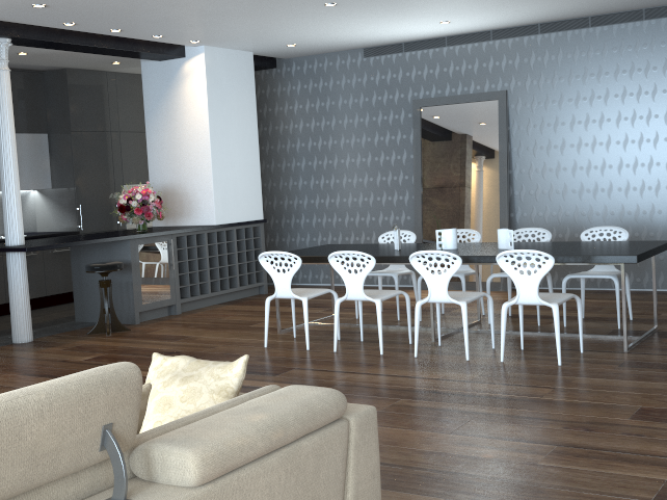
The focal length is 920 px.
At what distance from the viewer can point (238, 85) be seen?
36.2ft

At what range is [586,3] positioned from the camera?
9164 mm

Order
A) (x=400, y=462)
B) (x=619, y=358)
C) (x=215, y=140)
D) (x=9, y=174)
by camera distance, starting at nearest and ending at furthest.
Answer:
(x=400, y=462), (x=619, y=358), (x=9, y=174), (x=215, y=140)

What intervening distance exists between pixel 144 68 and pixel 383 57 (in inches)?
114

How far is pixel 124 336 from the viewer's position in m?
8.92

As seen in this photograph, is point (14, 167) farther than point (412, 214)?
No

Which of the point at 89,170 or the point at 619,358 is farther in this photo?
the point at 89,170

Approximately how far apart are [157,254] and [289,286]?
2.71 metres

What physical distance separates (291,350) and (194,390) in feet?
13.9

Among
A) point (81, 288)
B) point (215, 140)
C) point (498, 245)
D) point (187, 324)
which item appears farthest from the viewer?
point (215, 140)

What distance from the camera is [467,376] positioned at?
634 centimetres

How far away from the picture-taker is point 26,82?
38.3 ft

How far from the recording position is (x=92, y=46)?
9.45 m

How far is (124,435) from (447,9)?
7322mm

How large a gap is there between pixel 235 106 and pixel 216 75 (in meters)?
0.47

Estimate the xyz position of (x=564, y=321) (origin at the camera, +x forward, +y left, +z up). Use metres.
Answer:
(8.03, -2.01, -0.62)

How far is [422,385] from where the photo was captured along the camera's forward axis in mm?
6168

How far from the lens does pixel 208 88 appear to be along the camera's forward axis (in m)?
10.6

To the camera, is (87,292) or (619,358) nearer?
(619,358)

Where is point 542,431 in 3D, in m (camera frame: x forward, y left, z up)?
(4.93, -1.12, -0.97)

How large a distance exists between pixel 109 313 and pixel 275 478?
21.8 feet

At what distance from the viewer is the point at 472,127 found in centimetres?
1075

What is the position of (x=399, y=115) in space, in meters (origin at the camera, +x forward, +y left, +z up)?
(11.30, -0.81, 1.65)
